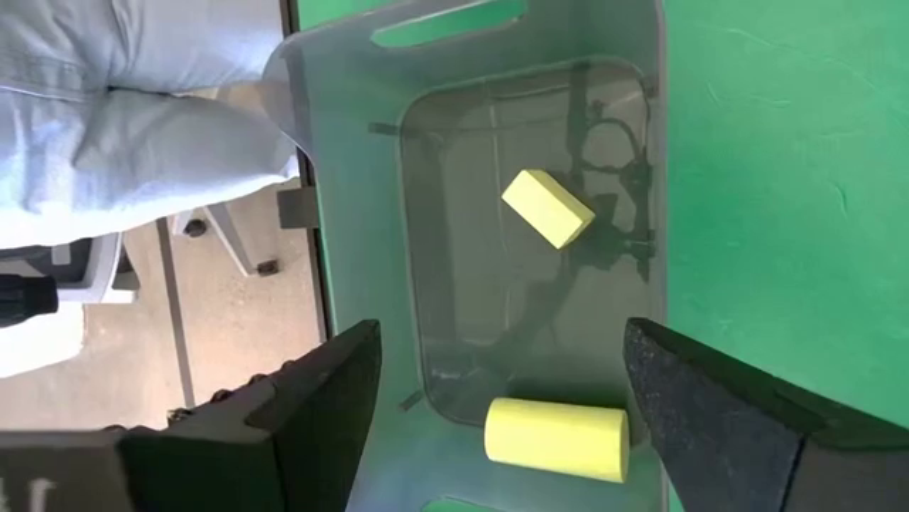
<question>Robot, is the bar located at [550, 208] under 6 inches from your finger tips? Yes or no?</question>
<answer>Yes.</answer>
